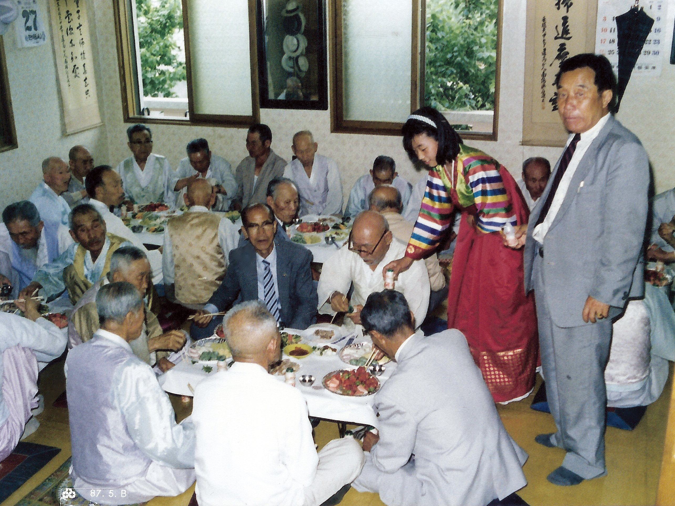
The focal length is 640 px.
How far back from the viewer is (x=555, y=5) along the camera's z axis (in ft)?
20.8

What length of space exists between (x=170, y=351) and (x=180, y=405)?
17.9 inches

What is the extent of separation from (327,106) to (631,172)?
17.3 feet

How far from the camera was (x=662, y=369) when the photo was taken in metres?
4.36

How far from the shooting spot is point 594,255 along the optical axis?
310cm

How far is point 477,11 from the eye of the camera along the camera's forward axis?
689 centimetres

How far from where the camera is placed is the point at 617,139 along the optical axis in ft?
9.77

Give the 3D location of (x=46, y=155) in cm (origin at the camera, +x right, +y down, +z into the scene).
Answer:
(-341, -114, 755)

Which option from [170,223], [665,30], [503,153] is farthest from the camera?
[503,153]

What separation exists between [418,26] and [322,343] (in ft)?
15.5

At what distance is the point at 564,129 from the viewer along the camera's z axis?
6.66 meters

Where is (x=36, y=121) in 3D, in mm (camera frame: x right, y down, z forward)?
(-3423, -1495, 7341)

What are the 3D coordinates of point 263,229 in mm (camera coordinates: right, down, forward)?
(-474, -149, 4133)

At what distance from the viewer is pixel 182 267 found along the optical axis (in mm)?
4863

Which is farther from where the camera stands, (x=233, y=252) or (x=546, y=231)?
(x=233, y=252)

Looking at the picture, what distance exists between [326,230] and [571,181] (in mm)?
2812

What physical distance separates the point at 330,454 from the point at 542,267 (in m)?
1.42

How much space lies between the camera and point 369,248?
13.0 feet

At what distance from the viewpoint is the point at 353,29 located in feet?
24.4

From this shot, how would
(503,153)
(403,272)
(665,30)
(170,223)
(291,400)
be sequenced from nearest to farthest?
(291,400), (403,272), (170,223), (665,30), (503,153)

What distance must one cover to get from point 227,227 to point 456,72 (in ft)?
12.0

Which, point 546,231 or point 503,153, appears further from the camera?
point 503,153

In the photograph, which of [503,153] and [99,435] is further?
[503,153]
